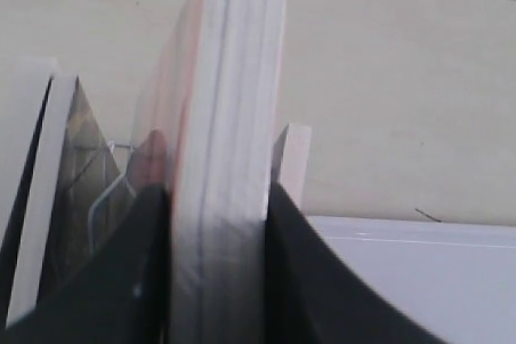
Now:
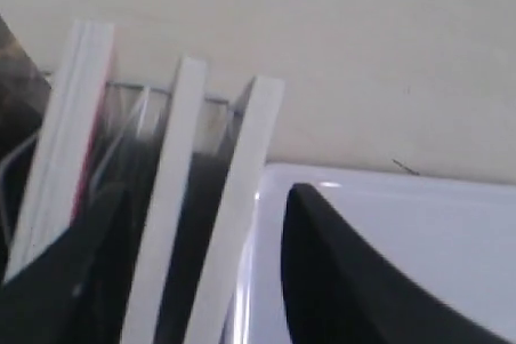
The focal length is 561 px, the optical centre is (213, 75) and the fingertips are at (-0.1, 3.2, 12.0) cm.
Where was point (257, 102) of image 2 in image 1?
[290, 145]
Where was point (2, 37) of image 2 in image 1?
[84, 105]
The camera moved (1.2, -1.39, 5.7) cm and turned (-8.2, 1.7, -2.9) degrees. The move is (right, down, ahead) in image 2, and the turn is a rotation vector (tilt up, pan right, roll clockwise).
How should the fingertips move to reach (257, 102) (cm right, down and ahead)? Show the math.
In image 1: (290, 145)
Lens distortion: small
Without the rotation = (290, 145) rotated by (8.2, -1.7, 2.9) degrees = (271, 68)
Disparity in y = 68 - 102 = -34 px
Pixels from centre = 68 - 75 = -7 px
Depth = (focal length * move down - pixels from centre * move ahead) / disparity = (561 * (-1.39) - (-7) * 5.7) / (-34) = (-779.79 - (-39.9)) / (-34) = -739.89 / (-34) = 21.8 cm
Right of the camera = (x - centre x) * depth / focal length = (257 - 213) * 21.8 / 561 = 1.7 cm
Down from the camera = (y - centre y) * depth / focal length = (102 - 75) * 21.8 / 561 = 1.0 cm
Offset = (right, down, depth) - fingertips = (1.7, 1.0, 21.8) - (-0.1, 3.2, 12.0) = (1.8, -2.2, 9.8) cm
Between the fingers? no
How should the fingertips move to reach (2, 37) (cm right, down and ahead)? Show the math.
In image 1: (84, 105)
Lens distortion: small
Without the rotation = (84, 105) rotated by (8.2, -1.7, 2.9) degrees = (67, 17)
Disparity in x = 67 - 2 = 65 px
Pixels from centre = 67 - 213 = -146 px
Depth = (focal length * move right - pixels from centre * move ahead) / disparity = (561 * 1.2 - (-146) * 5.7) / 65 = (673.2 - (-832.2)) / 65 = 1505.4 / 65 = 23.2 cm
Right of the camera = (x - centre x) * depth / focal length = (2 - 213) * 23.2 / 561 = -8.7 cm
Down from the camera = (y - centre y) * depth / focal length = (37 - 75) * 23.2 / 561 = -1.6 cm
Offset = (right, down, depth) - fingertips = (-8.7, -1.6, 23.2) - (-0.1, 3.2, 12.0) = (-8.6, -4.8, 11.2) cm
Between the fingers? no
